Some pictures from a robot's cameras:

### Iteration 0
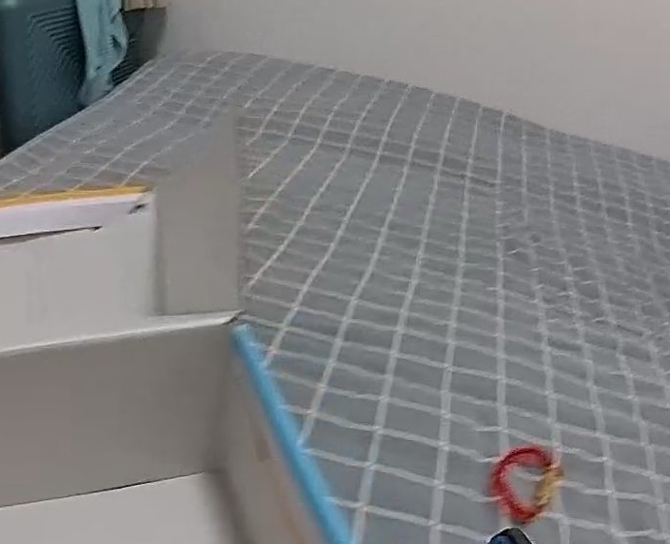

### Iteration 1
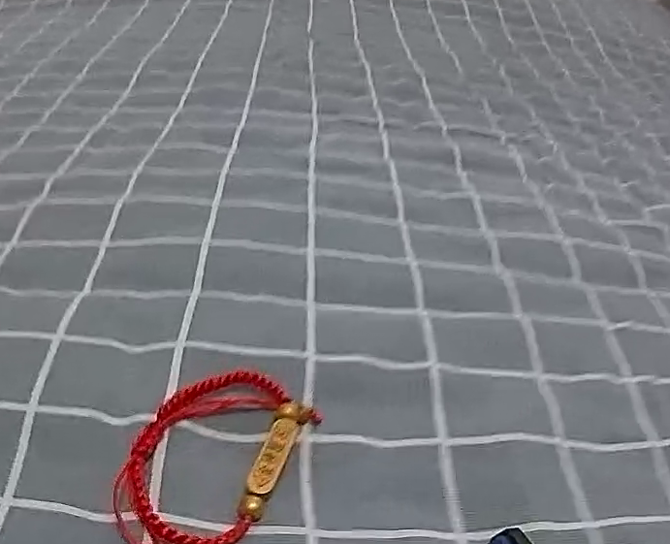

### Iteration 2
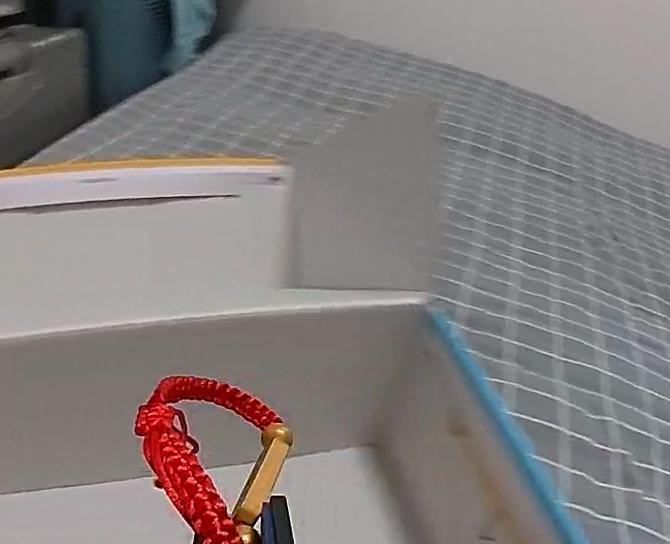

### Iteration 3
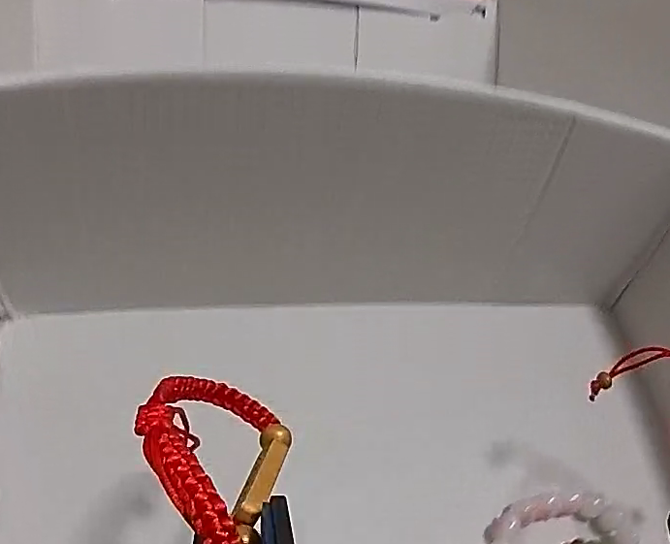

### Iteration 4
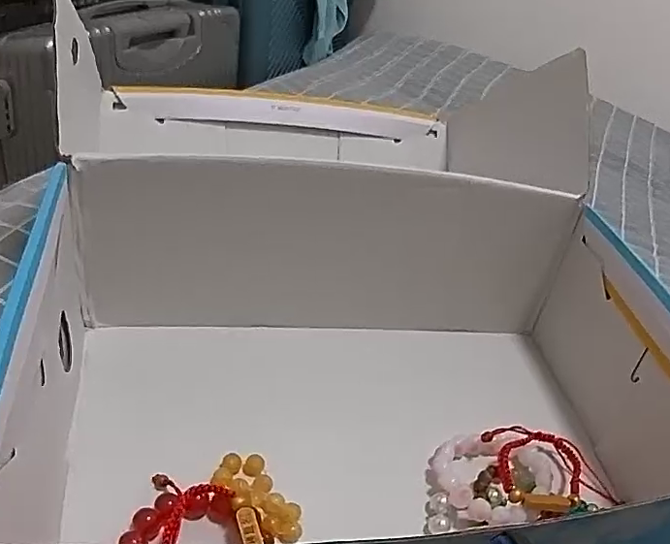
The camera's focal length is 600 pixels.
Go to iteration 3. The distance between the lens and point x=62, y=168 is 19.1 centimetres.
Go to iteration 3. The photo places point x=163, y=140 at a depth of 19.4 centimetres.
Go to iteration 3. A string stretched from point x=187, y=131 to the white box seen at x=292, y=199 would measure 5.1 centimetres.
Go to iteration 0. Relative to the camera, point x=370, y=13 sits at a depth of 115.2 centimetres.
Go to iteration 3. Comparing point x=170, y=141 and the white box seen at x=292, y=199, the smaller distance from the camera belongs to point x=170, y=141.
